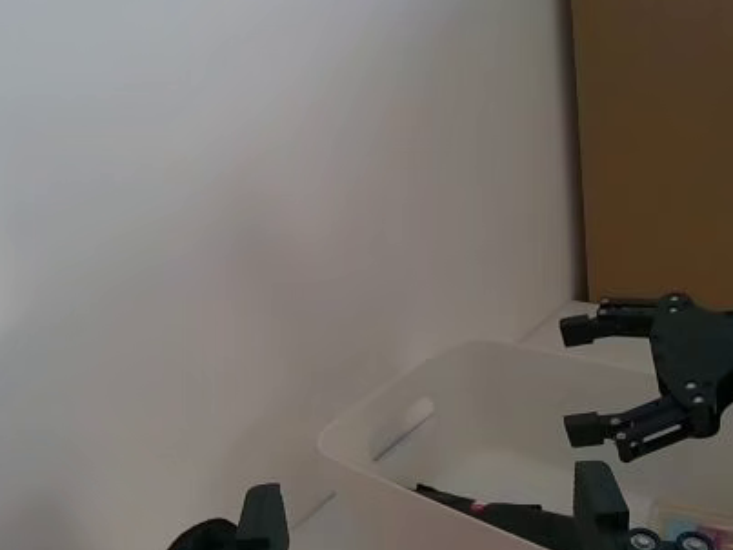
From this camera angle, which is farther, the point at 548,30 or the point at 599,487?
the point at 548,30

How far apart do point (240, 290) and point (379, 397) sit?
0.136 m

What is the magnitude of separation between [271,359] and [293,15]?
0.877 ft

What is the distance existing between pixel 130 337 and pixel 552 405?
33.1 centimetres

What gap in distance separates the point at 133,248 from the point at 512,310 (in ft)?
1.558

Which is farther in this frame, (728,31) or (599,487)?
(728,31)

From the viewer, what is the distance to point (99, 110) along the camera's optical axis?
0.449 metres

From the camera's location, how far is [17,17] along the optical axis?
0.408 m

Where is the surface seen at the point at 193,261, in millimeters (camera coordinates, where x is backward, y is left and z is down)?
(-512, 121, -10)

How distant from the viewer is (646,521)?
0.530 m

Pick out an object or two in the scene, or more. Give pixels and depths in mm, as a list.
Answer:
- white box [433, 518]: 434 mm

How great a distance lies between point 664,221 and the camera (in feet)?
2.622

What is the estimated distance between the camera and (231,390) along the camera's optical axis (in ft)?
1.797

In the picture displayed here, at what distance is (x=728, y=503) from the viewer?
1.672 feet

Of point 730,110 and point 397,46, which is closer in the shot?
point 397,46

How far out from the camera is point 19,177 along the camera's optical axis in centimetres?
42.0

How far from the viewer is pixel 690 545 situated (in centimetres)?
15.5

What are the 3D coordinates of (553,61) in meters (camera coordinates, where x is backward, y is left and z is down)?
(-0.825, -0.220, -0.251)
